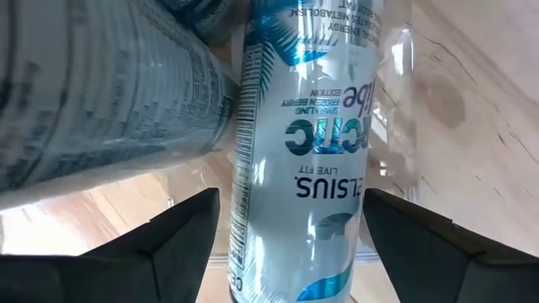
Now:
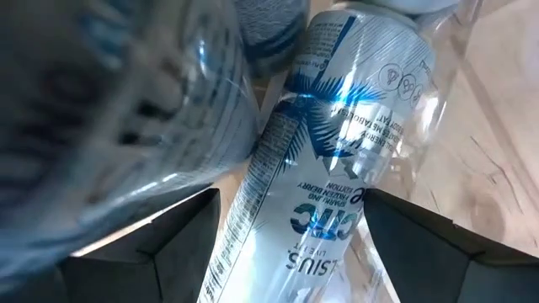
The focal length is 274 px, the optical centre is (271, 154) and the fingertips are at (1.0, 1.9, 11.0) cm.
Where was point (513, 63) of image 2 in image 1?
out of view
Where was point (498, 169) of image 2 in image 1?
[437, 46]
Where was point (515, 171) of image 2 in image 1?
[456, 41]
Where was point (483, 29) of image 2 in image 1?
out of view
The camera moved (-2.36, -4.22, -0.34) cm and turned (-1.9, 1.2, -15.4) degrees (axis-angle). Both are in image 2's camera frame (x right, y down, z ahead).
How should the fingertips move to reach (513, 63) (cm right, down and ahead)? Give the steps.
Match in image 1: out of view, so can't triangulate
Depth by eye ≈ 13.0 cm
Right of the camera = (x − centre x) × depth ÷ focal length = (513 − 271) × 13.0 ÷ 274 = 11.5 cm
Down from the camera = (y − centre y) × depth ÷ focal length = (63 − 154) × 13.0 ÷ 274 = -4.3 cm
From the fingertips = (right, down, depth) − fingertips = (11.5, -4.3, 13.0) − (1.0, 1.9, 11.0) = (10.5, -6.2, 2.0) cm
Would closing now pinch that exact spot? no
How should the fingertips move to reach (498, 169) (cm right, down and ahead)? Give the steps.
Match in image 1: (437, 46)
Lens distortion: small
With the camera's turn undone = (437, 46) rotated by (1.9, -1.2, 15.4) degrees = (455, 84)
Shift in y = 84 − 169 = -85 px
Pixels from centre = 84 − 154 = -70 px
Depth = (focal length × move down − pixels from centre × move ahead) ÷ shift = (274 × (-4.22) − (-70) × (-0.34)) ÷ (-85) = (-1156.28 − 23.8) ÷ (-85) = -1180.08 ÷ (-85) = 13.9 cm
Right of the camera ≈ 11.7 cm
Down from the camera ≈ 0.8 cm
From the fingertips = (right, down, depth) − fingertips = (11.7, 0.8, 13.9) − (1.0, 1.9, 11.0) = (10.7, -1.1, 2.9) cm
Would closing now pinch that exact spot? no
